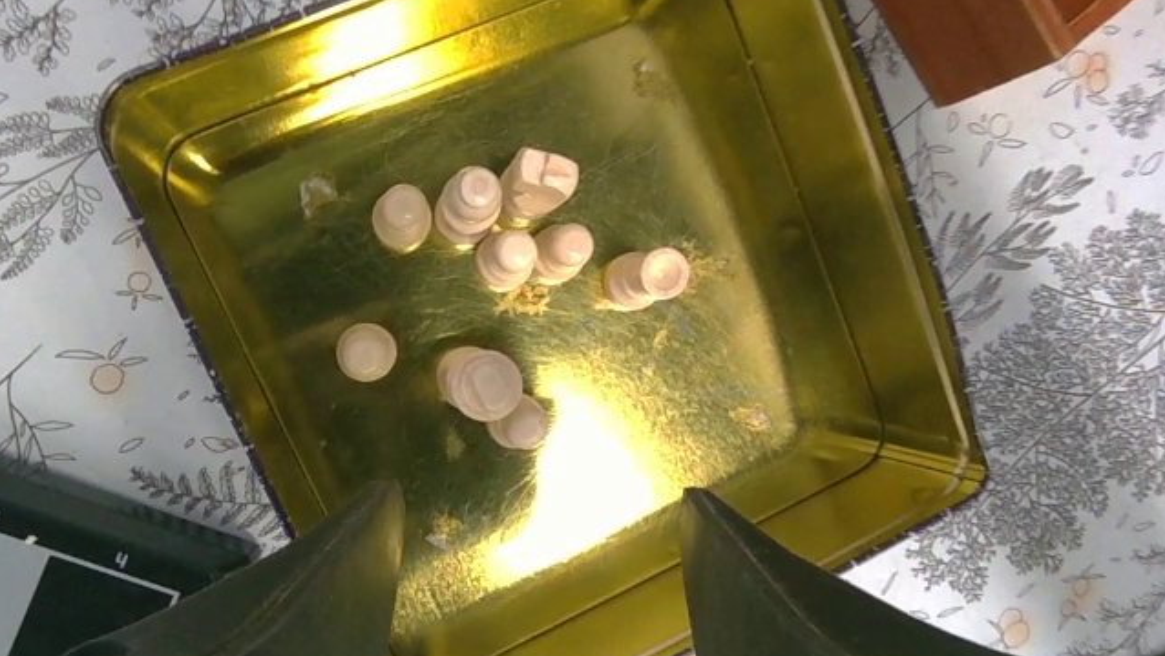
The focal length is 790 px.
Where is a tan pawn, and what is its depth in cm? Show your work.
Position in the image: (468, 209)
Edge pixels: (442, 192), (495, 219)
Apparent size = √((495 − 442)² + (219 − 192)²) = 59 px
Actual size ≈ 1.5 cm
Distance = focal length × actual size ÷ apparent size = 790 × 1.5 ÷ 59 = 20.1 cm
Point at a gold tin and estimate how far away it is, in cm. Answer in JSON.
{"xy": [650, 63], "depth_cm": 23.0}
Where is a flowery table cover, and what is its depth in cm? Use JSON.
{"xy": [1118, 181], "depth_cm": 26.9}
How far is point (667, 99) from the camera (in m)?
0.232
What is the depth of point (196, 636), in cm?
7.7
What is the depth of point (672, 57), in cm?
23.1
